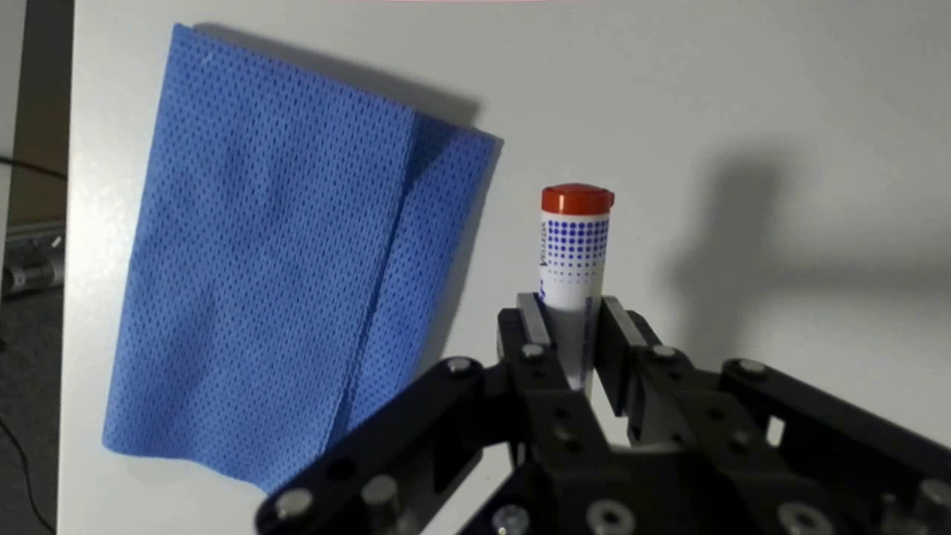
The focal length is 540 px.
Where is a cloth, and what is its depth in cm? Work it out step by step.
Location: (308, 195)
Edge pixels: (136, 234), (425, 337)
Size in the image = sqrt((425 - 136)**2 + (337 - 234)**2) = 307 px
Real size ~ 12.6 cm
Depth = focal length * real size / size in the image = 540 * 12.6 / 307 = 22.2 cm
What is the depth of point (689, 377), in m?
0.121
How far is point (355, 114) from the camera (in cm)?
19.7
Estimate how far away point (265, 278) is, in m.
0.225
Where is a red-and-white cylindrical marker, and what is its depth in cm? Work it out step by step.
Location: (576, 203)
Edge pixels: (540, 282), (601, 290)
Size in the image = sqrt((601 - 540)**2 + (290 - 282)**2) = 62 px
Real size ~ 1.8 cm
Depth = focal length * real size / size in the image = 540 * 1.8 / 62 = 15.7 cm
